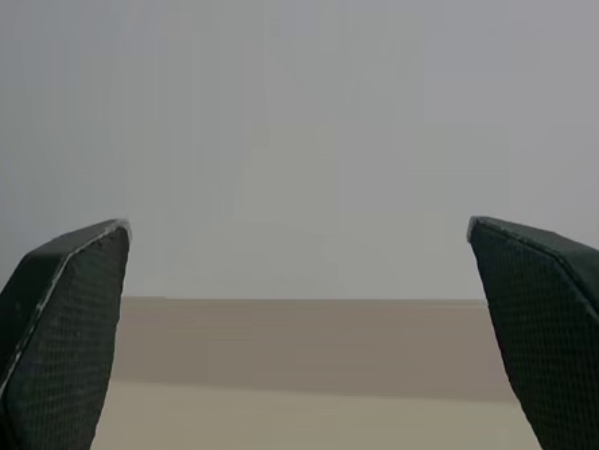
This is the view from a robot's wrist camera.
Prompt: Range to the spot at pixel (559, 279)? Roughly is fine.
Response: That's 76 millimetres.

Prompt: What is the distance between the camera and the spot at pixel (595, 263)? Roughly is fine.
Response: Maybe 76 millimetres.

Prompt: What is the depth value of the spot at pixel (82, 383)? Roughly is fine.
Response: Somewhere near 76 millimetres.

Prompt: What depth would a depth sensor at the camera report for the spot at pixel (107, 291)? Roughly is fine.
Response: Somewhere near 87 millimetres.

